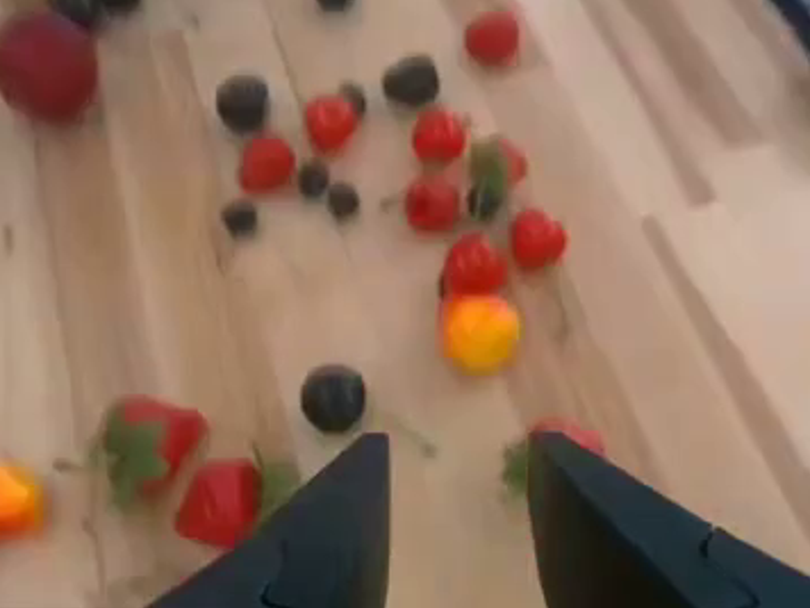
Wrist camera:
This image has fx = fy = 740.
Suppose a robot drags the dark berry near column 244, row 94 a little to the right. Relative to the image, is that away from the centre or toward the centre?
toward the centre

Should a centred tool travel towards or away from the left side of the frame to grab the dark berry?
towards

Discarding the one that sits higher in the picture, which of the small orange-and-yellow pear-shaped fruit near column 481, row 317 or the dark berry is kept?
the small orange-and-yellow pear-shaped fruit

